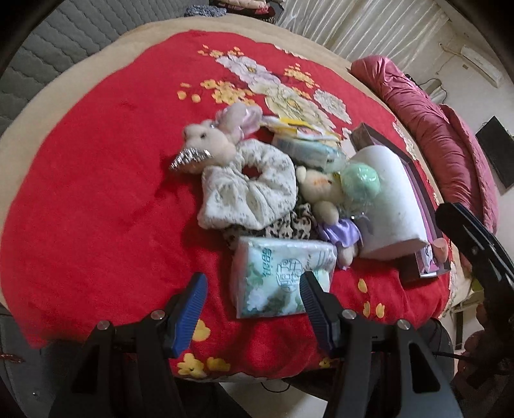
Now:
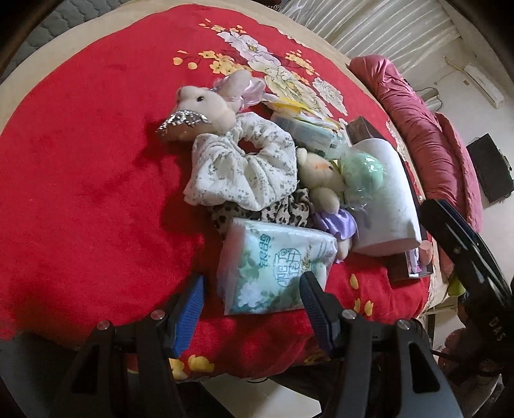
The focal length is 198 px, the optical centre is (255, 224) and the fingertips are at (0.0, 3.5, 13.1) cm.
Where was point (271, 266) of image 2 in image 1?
[275, 275]
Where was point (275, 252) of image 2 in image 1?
[277, 263]
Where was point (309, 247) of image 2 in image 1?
[309, 256]
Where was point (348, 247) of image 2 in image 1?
[353, 254]
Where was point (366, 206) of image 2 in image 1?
[367, 214]
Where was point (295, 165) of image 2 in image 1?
[293, 184]
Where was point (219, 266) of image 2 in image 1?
[230, 277]
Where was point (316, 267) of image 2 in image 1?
[318, 273]
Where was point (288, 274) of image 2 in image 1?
[291, 281]
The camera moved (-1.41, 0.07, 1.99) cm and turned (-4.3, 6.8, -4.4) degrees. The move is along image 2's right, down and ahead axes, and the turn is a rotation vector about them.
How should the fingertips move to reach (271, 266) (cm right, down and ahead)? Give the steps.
In image 1: (275, 275)
Lens distortion: small
Corrected for the turn = (275, 275) rotated by (4.3, -6.8, 4.4) degrees = (248, 260)
Disparity in x = 248 − 271 = -23 px
Pixels from centre = 248 − 255 = -7 px
Depth = (focal length × move right − pixels from centre × move ahead) ÷ disparity = (198 × (-1.41) − (-7) × 1.99) ÷ (-23) = (-279.18 − (-13.93)) ÷ (-23) = -265.25 ÷ (-23) = 11.5 cm
Right of the camera = (x − centre x) × depth ÷ focal length = (271 − 255) × 11.5 ÷ 198 = 0.9 cm
Down from the camera = (y − centre y) × depth ÷ focal length = (266 − 224) × 11.5 ÷ 198 = 2.4 cm
From the fingertips = (right, down, depth) − fingertips = (0.9, 2.4, 11.5) − (0.0, 3.5, 13.1) = (0.9, -1.1, -1.6) cm
Between the fingers? maybe
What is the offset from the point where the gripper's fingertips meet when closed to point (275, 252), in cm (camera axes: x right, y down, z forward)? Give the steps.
In image 1: (277, 263)
Lens distortion: small
Corrected for the turn = (277, 263) rotated by (4.3, -6.8, 4.4) degrees = (251, 248)
Disparity in x = 251 − 275 = -24 px
Pixels from centre = 251 − 255 = -4 px
Depth = (focal length × move right − pixels from centre × move ahead) ÷ disparity = (198 × (-1.41) − (-4) × 1.99) ÷ (-24) = (-279.18 − (-7.96)) ÷ (-24) = -271.22 ÷ (-24) = 11.3 cm
Right of the camera = (x − centre x) × depth ÷ focal length = (275 − 255) × 11.3 ÷ 198 = 1.1 cm
Down from the camera = (y − centre y) × depth ÷ focal length = (252 − 224) × 11.3 ÷ 198 = 1.6 cm
From the fingertips = (right, down, depth) − fingertips = (1.1, 1.6, 11.3) − (0.0, 3.5, 13.1) = (1.1, -1.9, -1.8) cm
Between the fingers? no
